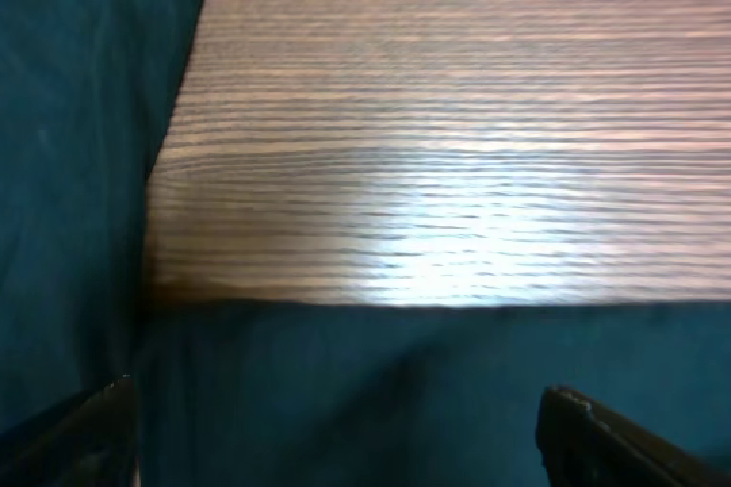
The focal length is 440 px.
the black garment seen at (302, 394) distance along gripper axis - 0.05 m
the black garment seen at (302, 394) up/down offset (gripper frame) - Down: 0.04 m
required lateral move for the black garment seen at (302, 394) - Left
